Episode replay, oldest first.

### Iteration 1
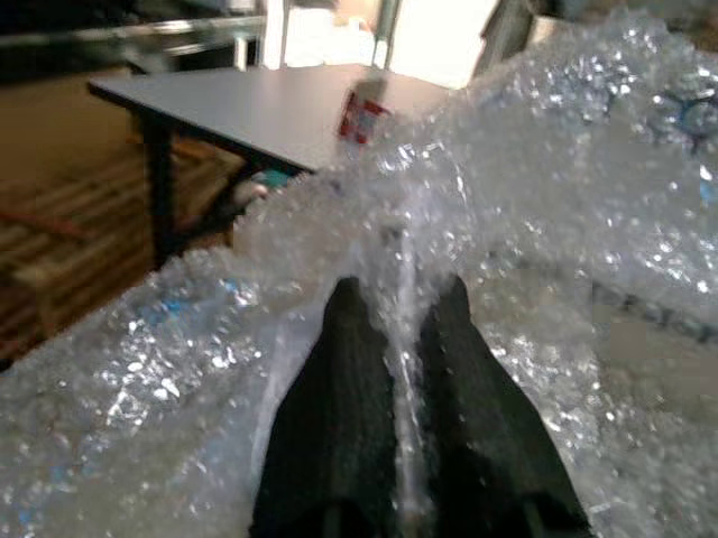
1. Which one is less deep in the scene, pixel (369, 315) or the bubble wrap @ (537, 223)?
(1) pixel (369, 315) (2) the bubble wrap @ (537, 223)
(1)
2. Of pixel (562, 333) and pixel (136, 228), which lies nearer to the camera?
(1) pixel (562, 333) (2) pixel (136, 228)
(1)
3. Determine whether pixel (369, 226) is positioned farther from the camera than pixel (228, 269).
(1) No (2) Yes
(1)

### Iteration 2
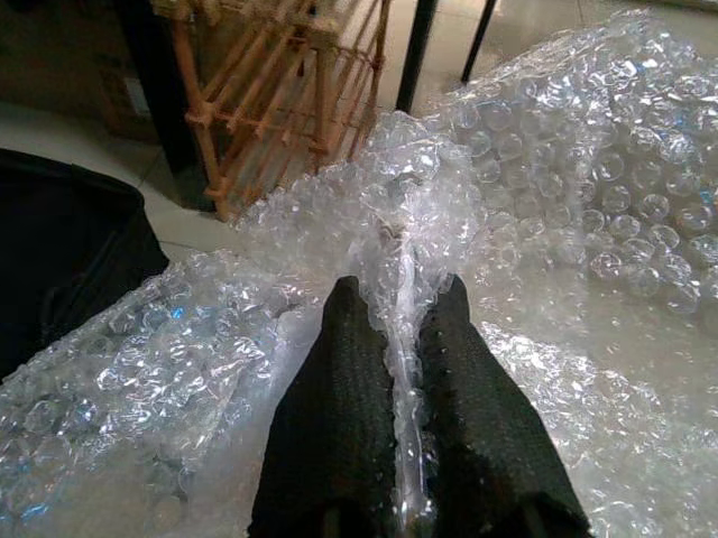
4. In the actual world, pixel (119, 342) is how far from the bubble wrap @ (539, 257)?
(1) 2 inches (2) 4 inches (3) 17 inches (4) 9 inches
(2)
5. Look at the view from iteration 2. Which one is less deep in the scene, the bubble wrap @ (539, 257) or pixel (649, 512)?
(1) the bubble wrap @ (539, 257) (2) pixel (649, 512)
(2)
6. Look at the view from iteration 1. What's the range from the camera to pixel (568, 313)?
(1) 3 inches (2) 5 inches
(2)

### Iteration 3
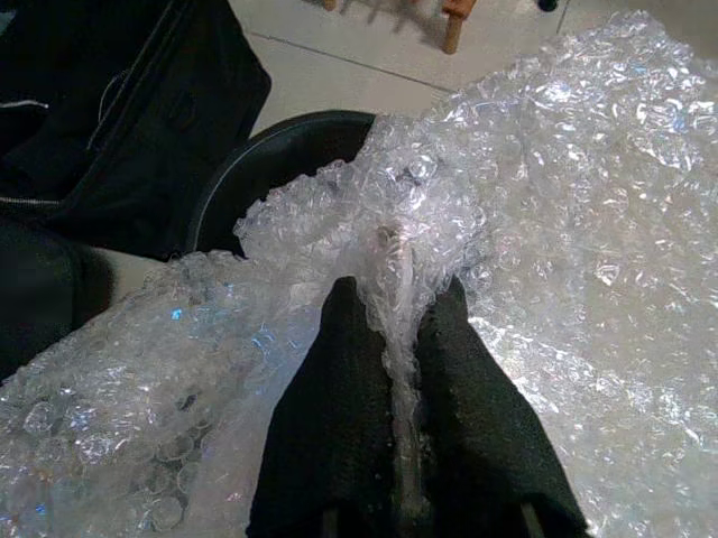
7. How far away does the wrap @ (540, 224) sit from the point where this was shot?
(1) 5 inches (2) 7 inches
(1)
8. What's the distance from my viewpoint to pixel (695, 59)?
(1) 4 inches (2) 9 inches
(1)
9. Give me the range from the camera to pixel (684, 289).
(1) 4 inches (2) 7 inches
(1)
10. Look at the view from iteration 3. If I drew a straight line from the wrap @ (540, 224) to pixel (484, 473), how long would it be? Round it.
3 inches
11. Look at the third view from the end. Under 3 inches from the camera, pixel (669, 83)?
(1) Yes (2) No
(2)
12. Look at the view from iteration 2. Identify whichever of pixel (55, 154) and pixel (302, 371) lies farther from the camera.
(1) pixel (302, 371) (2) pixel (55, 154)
(2)
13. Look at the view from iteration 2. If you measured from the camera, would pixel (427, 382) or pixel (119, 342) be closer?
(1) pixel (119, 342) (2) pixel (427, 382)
(2)
